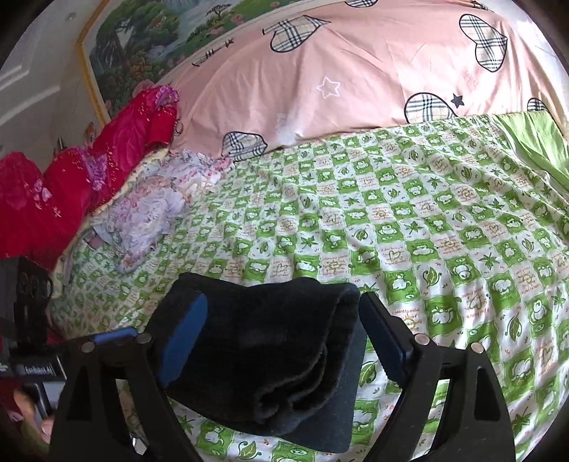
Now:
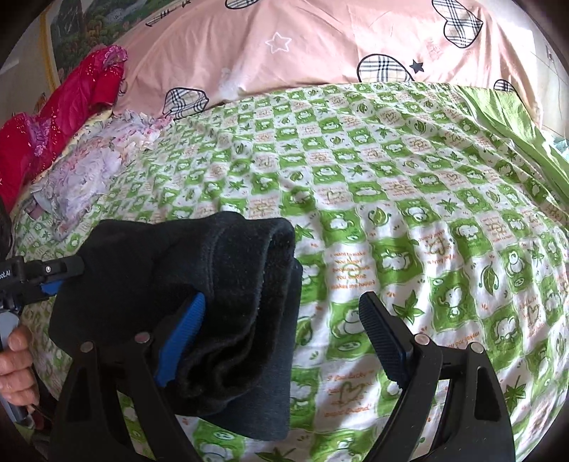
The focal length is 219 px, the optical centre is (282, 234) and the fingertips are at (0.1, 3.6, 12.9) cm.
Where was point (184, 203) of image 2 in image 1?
[259, 256]
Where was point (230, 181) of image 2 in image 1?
[302, 236]
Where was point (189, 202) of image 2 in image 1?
[263, 254]
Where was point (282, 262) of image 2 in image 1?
[349, 316]
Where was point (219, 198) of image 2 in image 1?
[293, 254]
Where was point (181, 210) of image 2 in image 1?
[257, 263]
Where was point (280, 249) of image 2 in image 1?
[347, 306]
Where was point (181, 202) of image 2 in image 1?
[255, 253]
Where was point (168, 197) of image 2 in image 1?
[242, 248]
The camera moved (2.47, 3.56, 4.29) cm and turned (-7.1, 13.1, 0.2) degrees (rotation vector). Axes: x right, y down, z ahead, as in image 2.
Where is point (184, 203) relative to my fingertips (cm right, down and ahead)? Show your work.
Match in image 1: (259, 256)
Lens distortion: too large to triangulate
Depth by eye ≈ 28.4 cm
Right of the camera ≈ -13.7 cm
Down from the camera ≈ -4.3 cm
From the fingertips = (right, down, depth) − fingertips = (-13.7, -4.3, 28.4) − (0.1, 3.6, 12.9) = (-13.8, -7.9, 15.5) cm
Would closing now pinch that exact spot? no
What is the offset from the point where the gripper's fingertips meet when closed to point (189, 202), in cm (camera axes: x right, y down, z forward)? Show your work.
Match in image 1: (263, 254)
Lens distortion: too large to triangulate
Depth by eye ≈ 28.6 cm
Right of the camera ≈ -13.1 cm
Down from the camera ≈ -4.5 cm
From the fingertips = (right, down, depth) − fingertips = (-13.1, -4.5, 28.6) − (0.1, 3.6, 12.9) = (-13.2, -8.1, 15.7) cm
Would closing now pinch that exact spot? no
